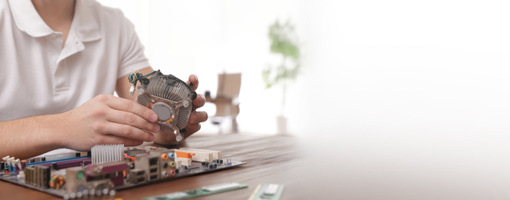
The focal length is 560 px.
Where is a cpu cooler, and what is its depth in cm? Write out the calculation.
Position in the image: (165, 99)
Endpoints: (138, 72), (187, 123)
Apparent size = √((187 − 138)² + (123 − 72)²) = 71 px
True size ≈ 9.8 cm
Distance from the camera = focal length × true size / apparent size = 560 × 9.8 / 71 = 77.3 cm
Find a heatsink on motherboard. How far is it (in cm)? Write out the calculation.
Position in the image: (107, 153)
Endpoints: (92, 155), (123, 151)
Apparent size = √((123 − 92)² + (155 − 151)²) = 31 px
True size ≈ 4.1 cm
Distance from the camera = focal length × true size / apparent size = 560 × 4.1 / 31 = 74.1 cm
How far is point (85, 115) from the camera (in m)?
0.82
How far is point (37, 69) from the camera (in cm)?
114.2
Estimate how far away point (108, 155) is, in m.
0.74
